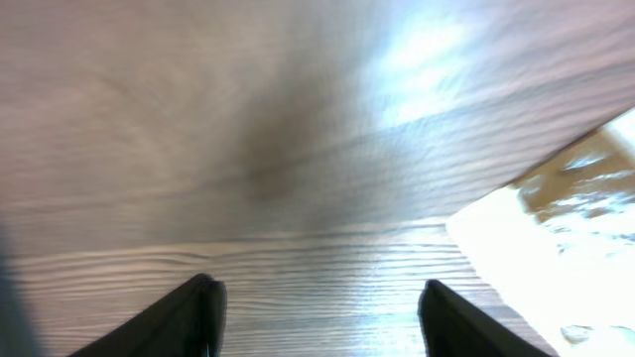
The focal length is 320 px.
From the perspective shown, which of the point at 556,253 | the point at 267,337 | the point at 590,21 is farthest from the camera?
the point at 267,337

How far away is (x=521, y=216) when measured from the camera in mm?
225

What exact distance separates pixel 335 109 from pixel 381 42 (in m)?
0.052

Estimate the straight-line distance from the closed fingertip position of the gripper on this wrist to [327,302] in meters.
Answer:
0.169

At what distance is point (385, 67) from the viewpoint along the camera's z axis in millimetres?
213

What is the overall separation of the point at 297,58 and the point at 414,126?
0.092 meters

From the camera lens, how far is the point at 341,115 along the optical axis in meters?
0.222

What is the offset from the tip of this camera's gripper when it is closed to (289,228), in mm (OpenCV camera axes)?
(-21, 3, 147)

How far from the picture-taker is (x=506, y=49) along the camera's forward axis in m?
0.204

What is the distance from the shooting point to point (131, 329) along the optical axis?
0.062m

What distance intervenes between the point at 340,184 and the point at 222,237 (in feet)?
0.328

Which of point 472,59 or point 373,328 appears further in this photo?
point 373,328

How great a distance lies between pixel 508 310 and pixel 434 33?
20.8 centimetres

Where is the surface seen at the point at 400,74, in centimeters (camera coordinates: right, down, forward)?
(5.4, -6.9, 21.3)

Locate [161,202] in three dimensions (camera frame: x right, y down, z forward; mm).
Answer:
(-121, 18, 247)

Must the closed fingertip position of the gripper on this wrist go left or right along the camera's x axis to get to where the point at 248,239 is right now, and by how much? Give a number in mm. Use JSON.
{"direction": "left", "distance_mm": 53}

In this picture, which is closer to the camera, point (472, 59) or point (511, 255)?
point (472, 59)

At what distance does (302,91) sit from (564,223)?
0.204 metres

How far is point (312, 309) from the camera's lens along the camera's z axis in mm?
254

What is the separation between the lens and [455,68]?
20.9cm

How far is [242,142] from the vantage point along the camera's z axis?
23.2cm

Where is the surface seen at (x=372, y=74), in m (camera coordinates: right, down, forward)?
(0.036, -0.070, 0.214)

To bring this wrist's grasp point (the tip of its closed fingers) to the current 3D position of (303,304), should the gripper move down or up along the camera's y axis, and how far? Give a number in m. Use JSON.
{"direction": "down", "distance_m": 0.066}

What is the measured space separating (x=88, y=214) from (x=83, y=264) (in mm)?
45

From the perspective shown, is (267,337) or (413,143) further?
(267,337)

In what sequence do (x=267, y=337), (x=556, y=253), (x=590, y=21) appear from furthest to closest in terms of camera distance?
(x=267, y=337) > (x=556, y=253) > (x=590, y=21)

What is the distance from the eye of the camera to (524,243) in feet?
0.749
